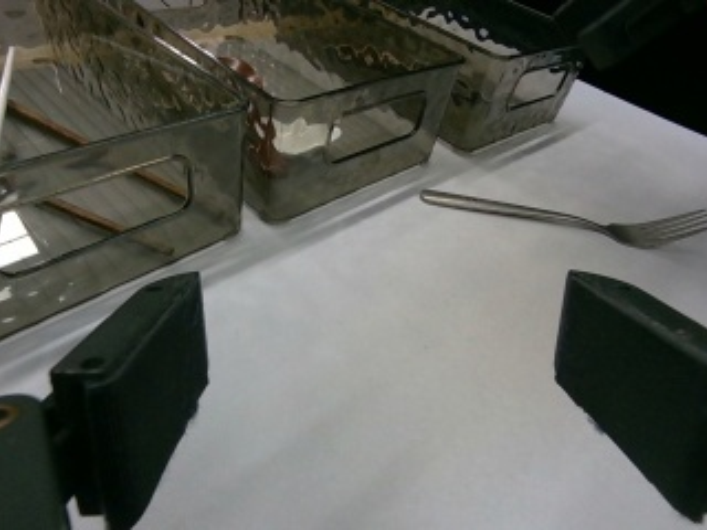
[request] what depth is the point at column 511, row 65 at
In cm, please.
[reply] approx. 33.4 centimetres
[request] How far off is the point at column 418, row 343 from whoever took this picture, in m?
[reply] approx. 0.233 metres
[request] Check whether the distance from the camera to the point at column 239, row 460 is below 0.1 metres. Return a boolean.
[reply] false
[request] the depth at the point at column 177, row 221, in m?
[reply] approx. 0.224 metres
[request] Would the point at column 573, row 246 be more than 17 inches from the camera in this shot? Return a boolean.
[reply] false
